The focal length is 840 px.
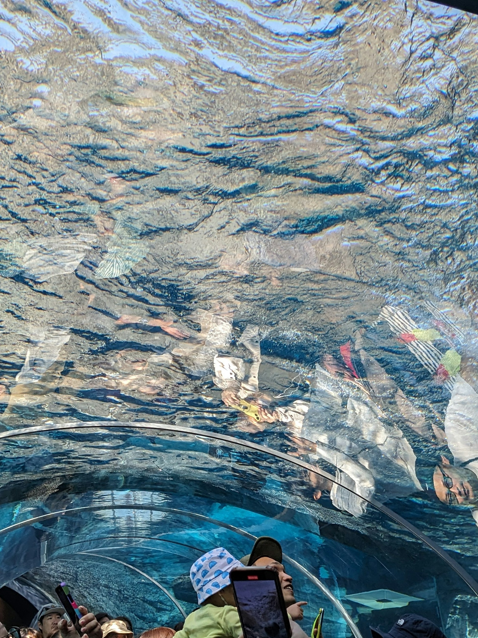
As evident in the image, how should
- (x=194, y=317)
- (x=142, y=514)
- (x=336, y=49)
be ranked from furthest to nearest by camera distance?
(x=142, y=514) > (x=194, y=317) > (x=336, y=49)

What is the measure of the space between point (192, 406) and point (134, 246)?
12.8 feet

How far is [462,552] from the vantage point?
9.44 meters

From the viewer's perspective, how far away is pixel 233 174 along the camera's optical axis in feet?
21.3

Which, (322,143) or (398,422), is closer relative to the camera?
(322,143)

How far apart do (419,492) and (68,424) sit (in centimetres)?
492

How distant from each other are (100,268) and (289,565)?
30.4 ft

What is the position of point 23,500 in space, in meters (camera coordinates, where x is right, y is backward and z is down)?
(-3.69, -14.20, 3.10)

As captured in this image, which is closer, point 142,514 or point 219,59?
point 219,59

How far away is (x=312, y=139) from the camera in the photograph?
20.0 ft

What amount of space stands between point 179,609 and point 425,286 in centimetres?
1860

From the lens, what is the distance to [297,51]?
5.40 metres

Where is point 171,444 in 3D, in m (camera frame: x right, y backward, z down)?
(-1.02, -12.61, 1.90)

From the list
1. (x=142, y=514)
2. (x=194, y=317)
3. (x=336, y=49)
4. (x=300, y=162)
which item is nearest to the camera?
(x=336, y=49)

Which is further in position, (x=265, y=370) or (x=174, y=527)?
(x=174, y=527)

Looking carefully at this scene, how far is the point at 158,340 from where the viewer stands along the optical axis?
9.14m

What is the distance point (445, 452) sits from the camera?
8.55 metres

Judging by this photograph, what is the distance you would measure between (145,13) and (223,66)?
0.60 meters

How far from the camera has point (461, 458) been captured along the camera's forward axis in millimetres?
8304

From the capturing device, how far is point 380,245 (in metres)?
6.80

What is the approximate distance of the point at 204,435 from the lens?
1186 centimetres

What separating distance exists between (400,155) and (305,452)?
579cm

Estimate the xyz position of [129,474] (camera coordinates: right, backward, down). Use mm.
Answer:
(-1868, -14208, 2658)
